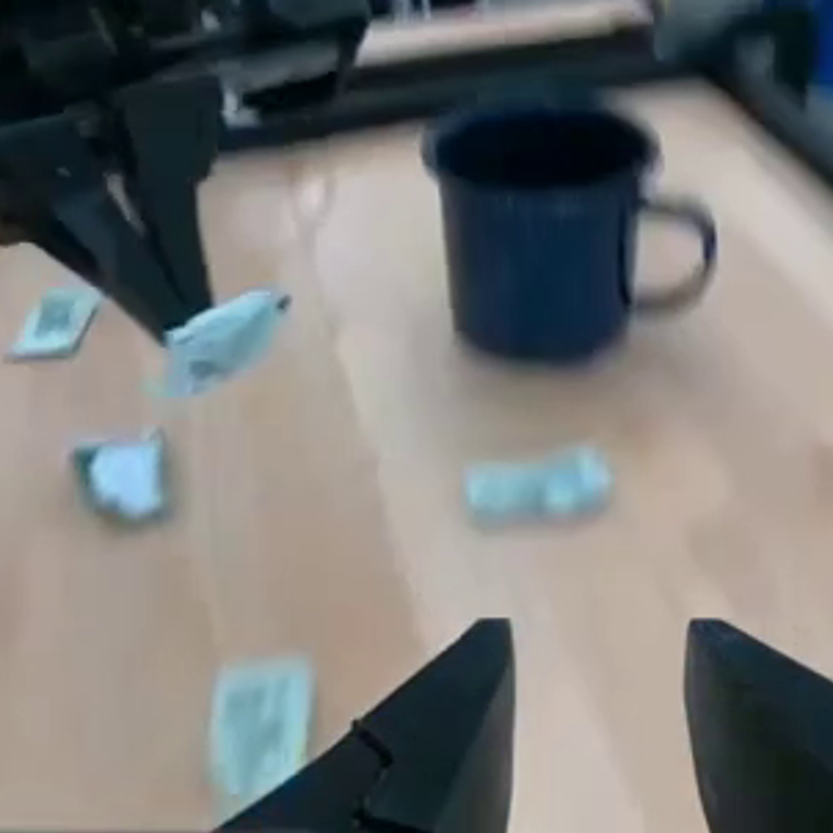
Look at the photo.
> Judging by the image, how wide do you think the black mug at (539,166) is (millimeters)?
Probably around 109mm.
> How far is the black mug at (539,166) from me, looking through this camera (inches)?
Its depth is about 16.7in.
